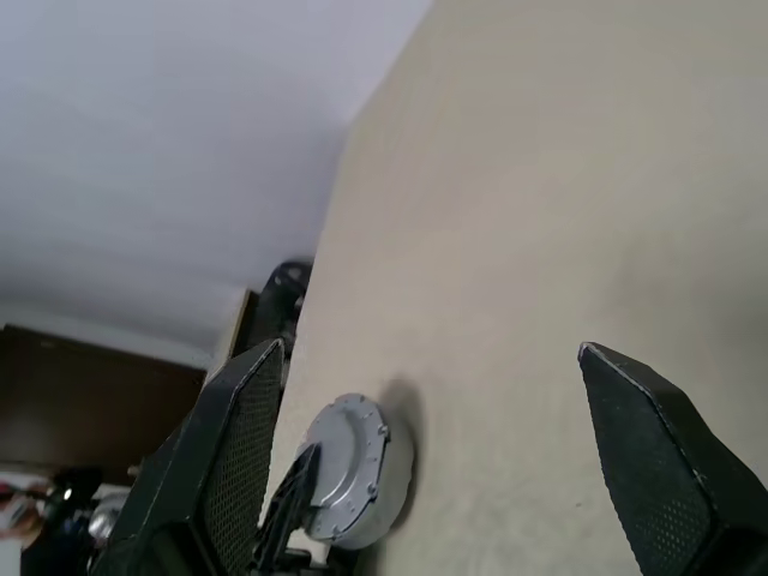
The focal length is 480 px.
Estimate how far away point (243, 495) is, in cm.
7.4
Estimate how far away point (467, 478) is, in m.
0.236
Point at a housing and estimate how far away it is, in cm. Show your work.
Pixel: (358, 467)
Edges: (319, 540), (383, 412)
Size in the image = √((383 − 319)² + (540 − 412)²) = 143 px
True size ≈ 8.3 cm
Distance from the camera = focal length × true size / size in the image = 480 × 8.3 / 143 = 27.9 cm
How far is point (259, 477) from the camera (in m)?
0.082
